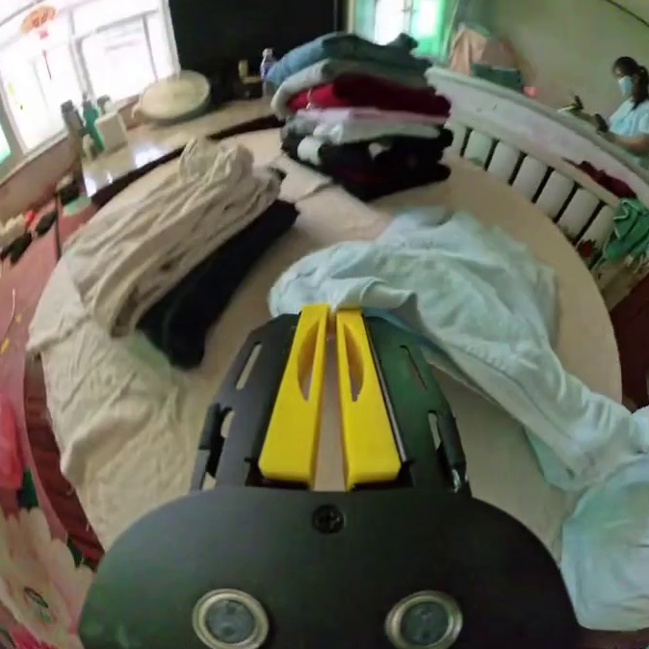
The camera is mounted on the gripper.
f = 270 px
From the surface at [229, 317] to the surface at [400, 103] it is 54 centimeters.
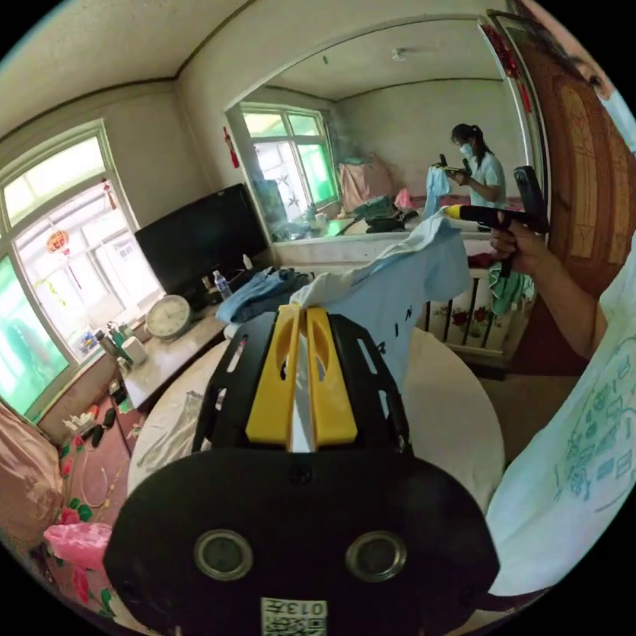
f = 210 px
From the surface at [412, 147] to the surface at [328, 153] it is 133 centimeters.
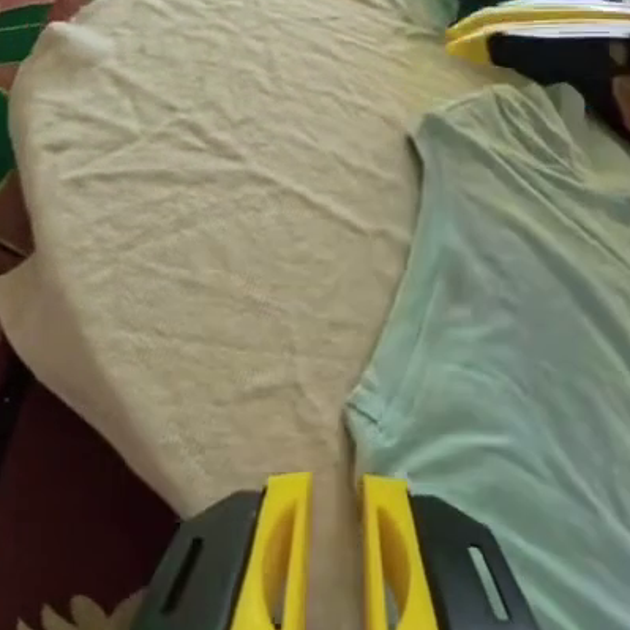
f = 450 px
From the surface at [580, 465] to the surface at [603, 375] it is 8 centimeters.
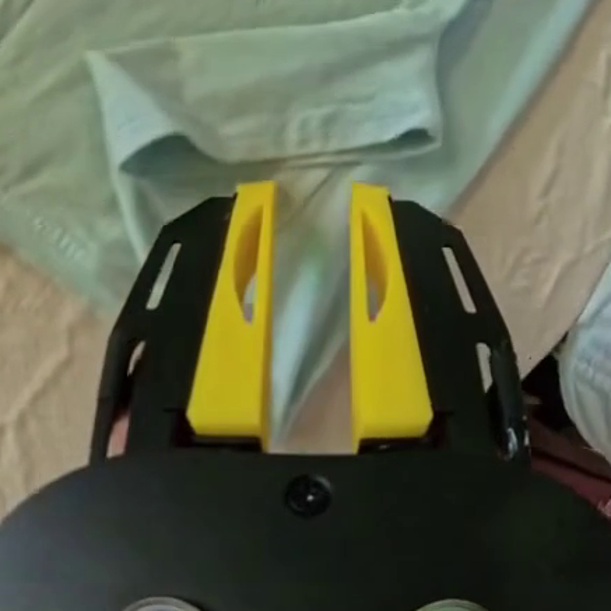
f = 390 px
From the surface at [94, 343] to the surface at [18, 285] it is 5 centimeters.
